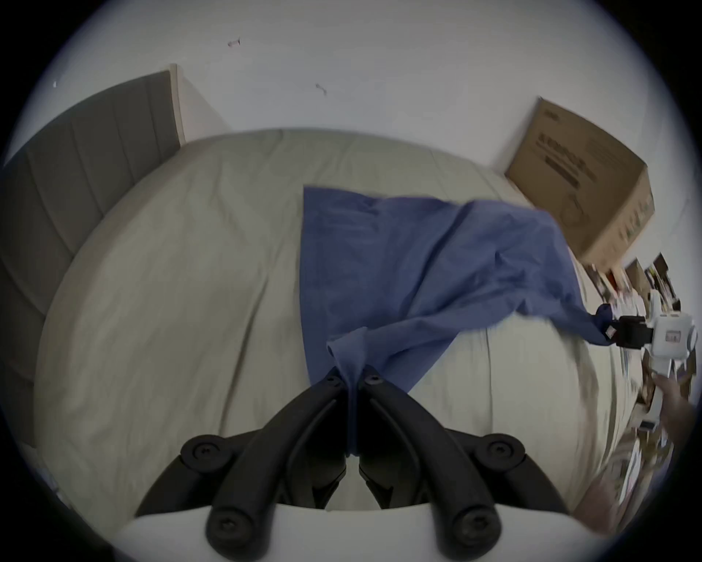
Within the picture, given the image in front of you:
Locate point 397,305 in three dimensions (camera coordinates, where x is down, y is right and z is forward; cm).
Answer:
(2.3, 4.6, 20.2)

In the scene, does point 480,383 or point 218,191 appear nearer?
point 480,383

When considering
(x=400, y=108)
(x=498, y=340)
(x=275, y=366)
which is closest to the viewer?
(x=275, y=366)

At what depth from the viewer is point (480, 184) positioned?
0.499m

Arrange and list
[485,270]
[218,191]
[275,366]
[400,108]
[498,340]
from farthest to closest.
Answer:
1. [400,108]
2. [218,191]
3. [485,270]
4. [498,340]
5. [275,366]

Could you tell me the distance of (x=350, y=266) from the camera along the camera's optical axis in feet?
0.710

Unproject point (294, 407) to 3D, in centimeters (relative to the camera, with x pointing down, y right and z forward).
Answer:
(4.8, -2.2, 6.8)

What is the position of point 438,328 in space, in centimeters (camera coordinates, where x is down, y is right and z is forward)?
(4.5, 8.5, 18.7)

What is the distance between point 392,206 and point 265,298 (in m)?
0.216

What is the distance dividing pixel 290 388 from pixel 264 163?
412mm

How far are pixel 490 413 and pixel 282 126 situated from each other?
95.4cm

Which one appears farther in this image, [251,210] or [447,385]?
[251,210]

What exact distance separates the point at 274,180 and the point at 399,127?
638 mm

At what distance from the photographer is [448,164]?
1.786 feet

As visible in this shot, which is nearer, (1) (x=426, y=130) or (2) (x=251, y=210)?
(2) (x=251, y=210)

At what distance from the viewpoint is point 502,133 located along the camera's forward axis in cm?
62.3

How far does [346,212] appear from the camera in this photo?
266 mm

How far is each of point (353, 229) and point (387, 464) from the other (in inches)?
9.12

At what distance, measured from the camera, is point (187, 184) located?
0.300 m

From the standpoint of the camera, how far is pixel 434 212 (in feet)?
0.971

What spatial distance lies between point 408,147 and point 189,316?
2.331 ft

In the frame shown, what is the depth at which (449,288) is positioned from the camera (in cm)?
22.3

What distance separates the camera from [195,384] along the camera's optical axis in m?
0.129
